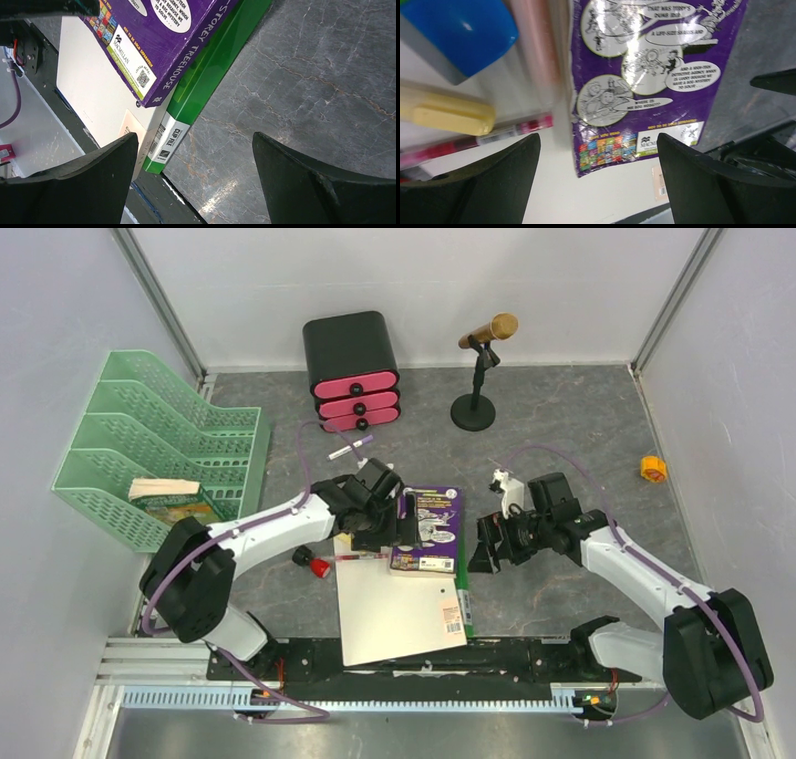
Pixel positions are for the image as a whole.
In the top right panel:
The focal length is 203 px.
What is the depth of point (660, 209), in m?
0.373
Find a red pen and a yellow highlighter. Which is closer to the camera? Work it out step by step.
Red pen: at (494, 135), depth ≈ 15.7 cm
Yellow highlighter: at (446, 114), depth ≈ 12.9 cm
Comparison: 12.9 < 15.7
Answer: yellow highlighter
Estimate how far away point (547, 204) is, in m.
0.232
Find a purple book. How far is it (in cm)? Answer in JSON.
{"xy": [647, 70], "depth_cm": 14.4}
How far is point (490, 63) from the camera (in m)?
0.120
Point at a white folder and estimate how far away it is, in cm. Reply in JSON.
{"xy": [586, 196], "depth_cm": 24.2}
